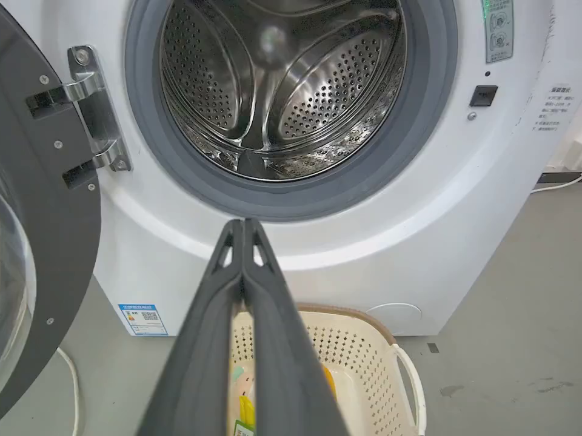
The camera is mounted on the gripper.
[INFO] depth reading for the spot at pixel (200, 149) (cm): 43.0
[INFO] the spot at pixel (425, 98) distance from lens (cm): 32.5
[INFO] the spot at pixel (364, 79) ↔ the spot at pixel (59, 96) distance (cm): 34.2
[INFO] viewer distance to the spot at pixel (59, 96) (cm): 24.3
